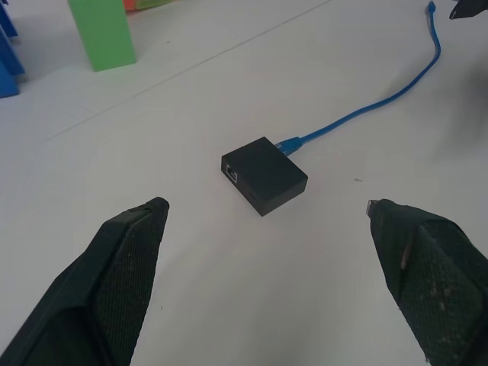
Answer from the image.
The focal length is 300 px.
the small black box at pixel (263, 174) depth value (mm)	217
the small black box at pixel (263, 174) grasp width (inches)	2.1
